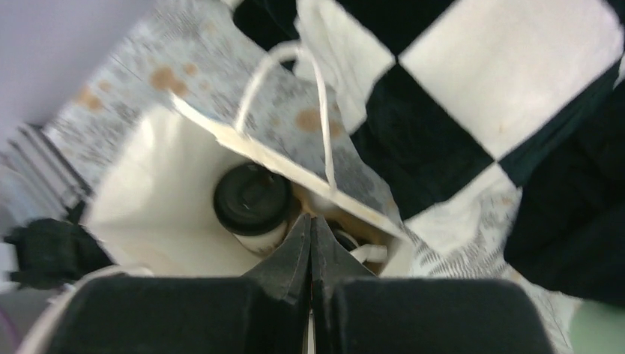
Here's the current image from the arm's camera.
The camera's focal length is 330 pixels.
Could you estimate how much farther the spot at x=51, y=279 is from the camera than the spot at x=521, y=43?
4 inches
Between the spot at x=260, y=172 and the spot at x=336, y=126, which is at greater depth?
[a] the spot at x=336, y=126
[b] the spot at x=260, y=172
a
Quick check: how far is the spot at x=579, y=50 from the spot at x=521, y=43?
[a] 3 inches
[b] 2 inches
b
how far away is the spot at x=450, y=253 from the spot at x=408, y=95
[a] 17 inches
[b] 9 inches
b
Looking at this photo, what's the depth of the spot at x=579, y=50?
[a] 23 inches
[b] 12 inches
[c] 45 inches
b
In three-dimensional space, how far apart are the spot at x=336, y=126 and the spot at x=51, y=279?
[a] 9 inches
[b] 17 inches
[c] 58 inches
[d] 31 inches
b
